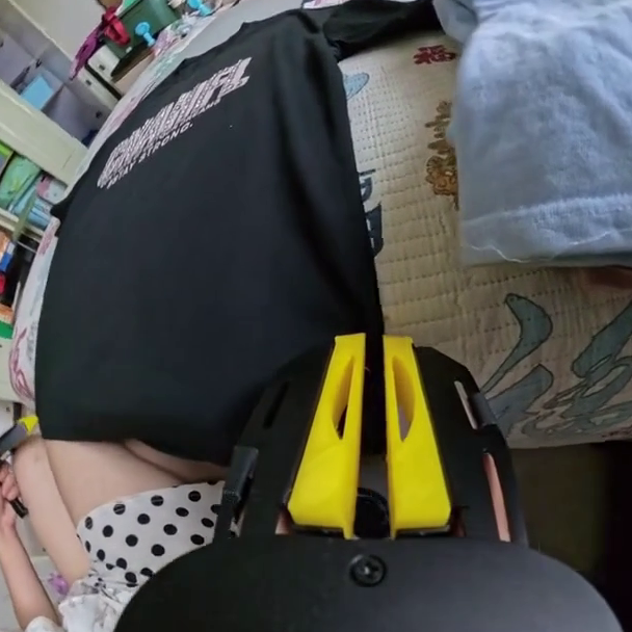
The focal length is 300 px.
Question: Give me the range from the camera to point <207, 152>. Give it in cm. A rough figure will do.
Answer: 33

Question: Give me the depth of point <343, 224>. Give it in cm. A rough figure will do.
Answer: 24

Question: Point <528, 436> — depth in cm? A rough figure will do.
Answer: 21

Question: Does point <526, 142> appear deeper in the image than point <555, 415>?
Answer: No

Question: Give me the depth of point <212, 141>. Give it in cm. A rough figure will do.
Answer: 34

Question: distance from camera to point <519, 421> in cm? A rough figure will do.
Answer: 20

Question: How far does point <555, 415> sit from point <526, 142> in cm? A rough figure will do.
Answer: 20

